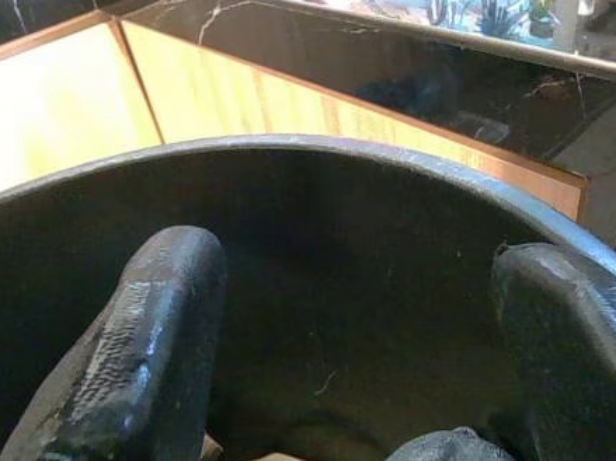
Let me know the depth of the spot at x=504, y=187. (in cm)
~17.0 centimeters

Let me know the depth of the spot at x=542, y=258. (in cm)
~8.8 centimeters

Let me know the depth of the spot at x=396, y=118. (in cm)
~62.9 centimeters

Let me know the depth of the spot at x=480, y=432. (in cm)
~22.4 centimeters

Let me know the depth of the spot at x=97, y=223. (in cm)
~22.5 centimeters

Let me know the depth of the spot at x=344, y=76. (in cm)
~66.3 centimeters

